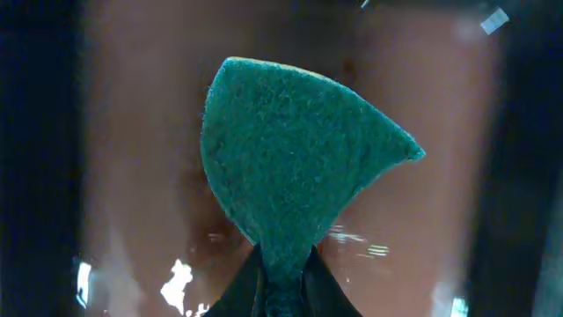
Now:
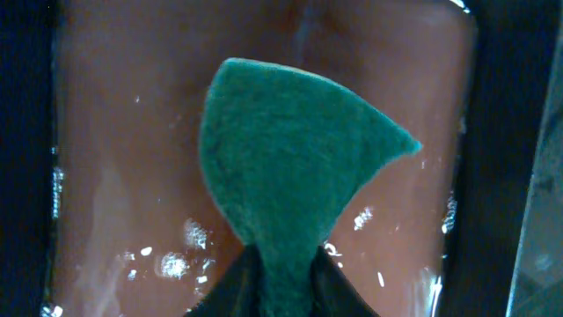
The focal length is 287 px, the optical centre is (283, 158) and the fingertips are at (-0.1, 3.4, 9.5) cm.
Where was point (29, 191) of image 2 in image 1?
[56, 191]
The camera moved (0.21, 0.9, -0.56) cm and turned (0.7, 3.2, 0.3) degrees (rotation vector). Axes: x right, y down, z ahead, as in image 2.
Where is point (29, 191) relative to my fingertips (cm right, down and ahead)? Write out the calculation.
In image 1: (56, 191)
Lens distortion: small
Corrected for the turn = (56, 191) rotated by (-0.7, -3.2, -0.3) degrees = (29, 198)
Parallax in y = 198 - 191 = 7 px, too small to triangulate
Depth by eye ≈ 10.4 cm
Right of the camera ≈ -9.4 cm
Down from the camera ≈ 1.2 cm
From the fingertips = (right, down, depth) - fingertips = (-9.4, 1.2, 10.4) - (-0.1, 3.4, 9.5) = (-9.3, -2.2, 0.9) cm
Between the fingers? no
